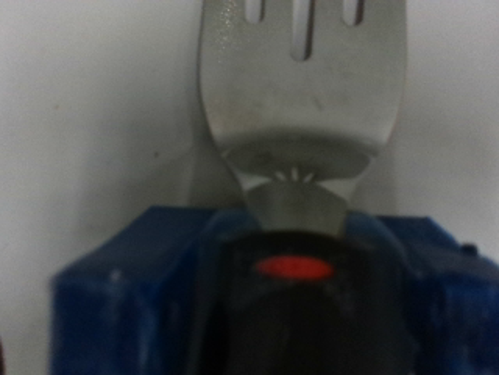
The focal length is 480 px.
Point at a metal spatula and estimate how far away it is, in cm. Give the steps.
Pixel: (301, 75)
Endpoints: (208, 117), (395, 117)
Size in pixels = 395 - 208 = 187 px
Physical size ≈ 3.6 cm
Depth = focal length · physical size / size in pixels = 480 · 3.6 / 187 = 9.2 cm
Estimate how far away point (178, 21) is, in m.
0.105
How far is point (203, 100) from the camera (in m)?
0.094
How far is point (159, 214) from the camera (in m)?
0.077
